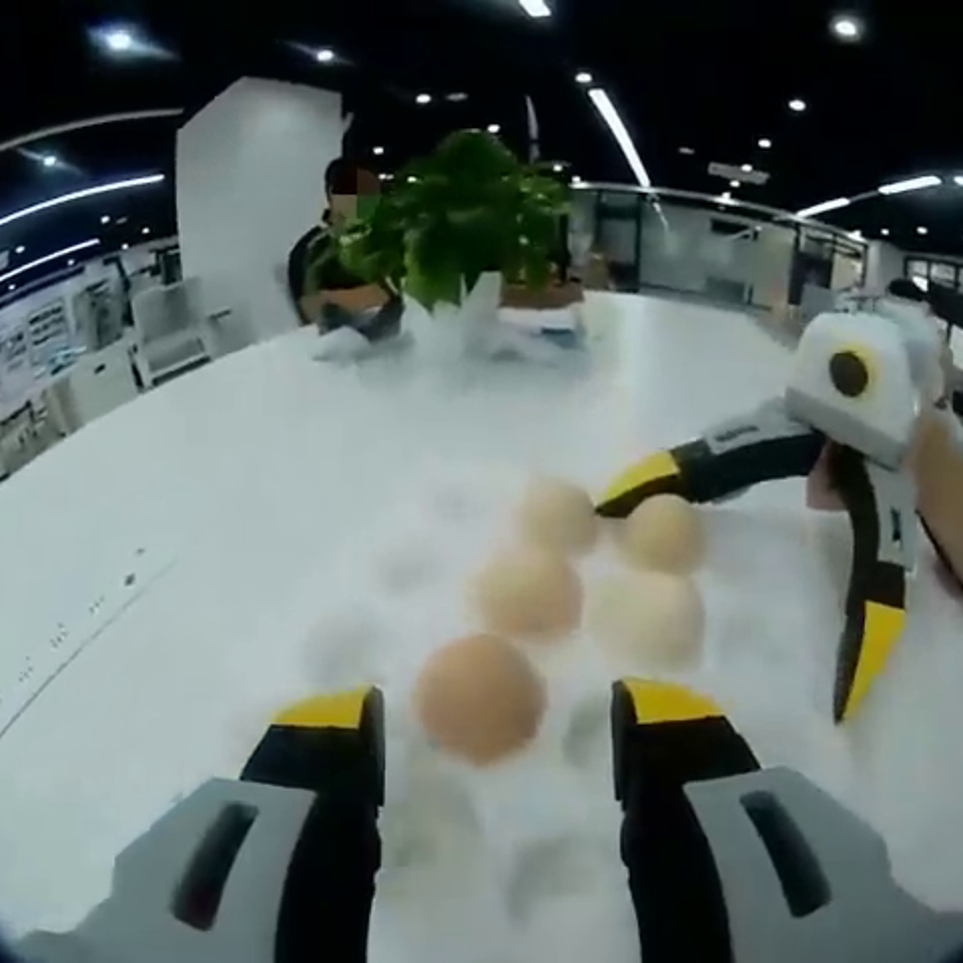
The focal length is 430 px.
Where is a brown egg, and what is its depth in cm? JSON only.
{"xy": [526, 592], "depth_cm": 16.1}
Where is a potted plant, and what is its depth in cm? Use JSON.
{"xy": [464, 221], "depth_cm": 42.6}
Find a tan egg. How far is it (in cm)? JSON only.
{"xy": [478, 693], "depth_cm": 12.1}
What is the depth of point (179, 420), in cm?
46.9
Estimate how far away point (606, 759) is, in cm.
11.1
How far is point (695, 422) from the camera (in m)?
0.406
